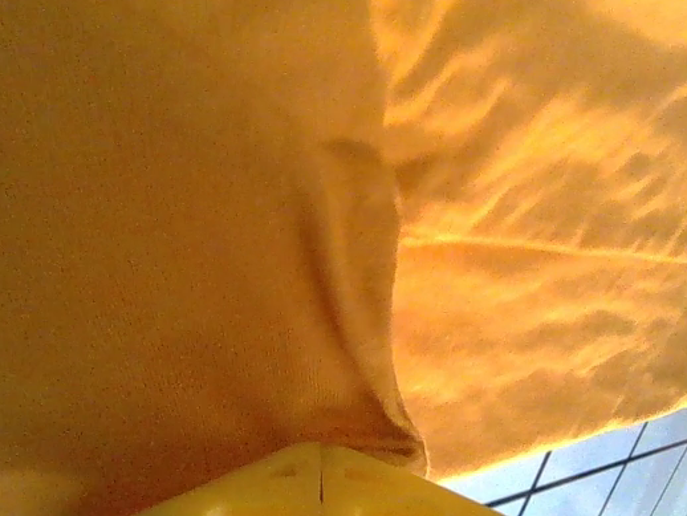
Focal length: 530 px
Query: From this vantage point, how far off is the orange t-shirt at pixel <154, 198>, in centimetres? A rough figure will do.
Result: about 8 centimetres
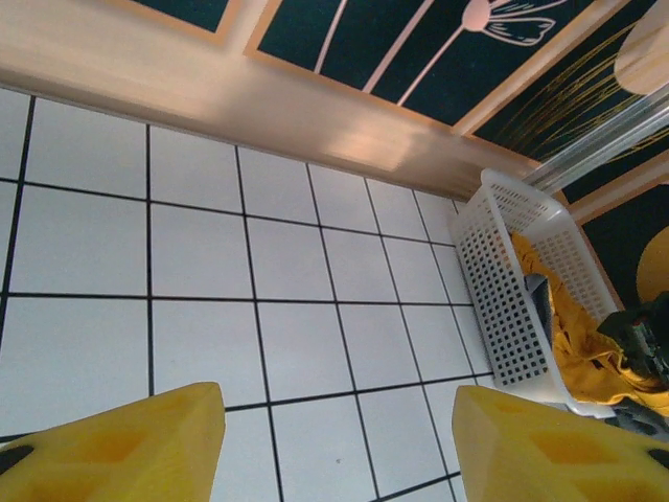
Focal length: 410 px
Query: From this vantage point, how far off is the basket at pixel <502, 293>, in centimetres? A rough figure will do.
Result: about 55 centimetres
